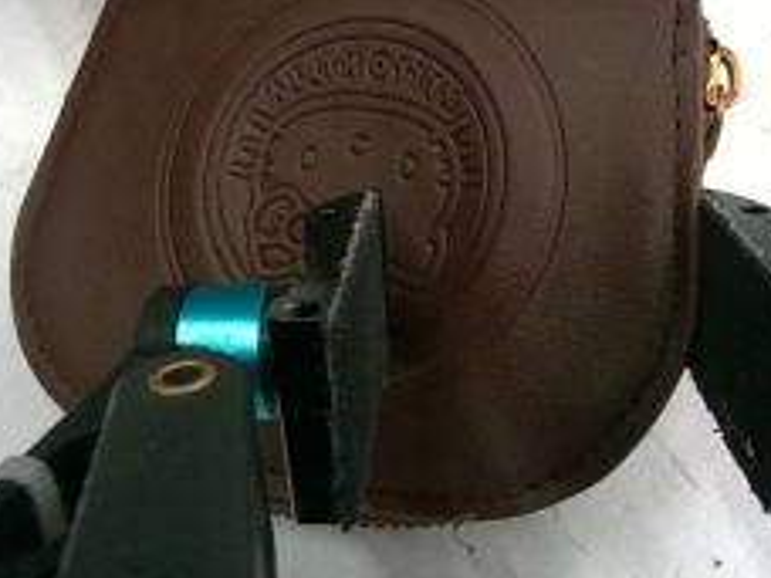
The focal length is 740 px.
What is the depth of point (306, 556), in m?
0.120
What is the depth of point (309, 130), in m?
0.104
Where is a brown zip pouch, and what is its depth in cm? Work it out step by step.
Location: (478, 89)
Edges: (19, 226), (694, 256)
Apparent span = √((694 - 19)² + (256 - 226)²) = 676 px
True span ≈ 9.8 cm
Distance from the camera = focal length × true span / apparent span = 740 × 9.8 / 676 = 10.7 cm
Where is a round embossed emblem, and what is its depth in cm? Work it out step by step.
Location: (373, 92)
Edges: (204, 76), (550, 247)
Apparent span = √((550 - 204)² + (247 - 76)²) = 386 px
True span ≈ 5.6 cm
Distance from the camera = focal length × true span / apparent span = 740 × 5.6 / 386 = 10.7 cm
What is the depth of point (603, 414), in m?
0.095
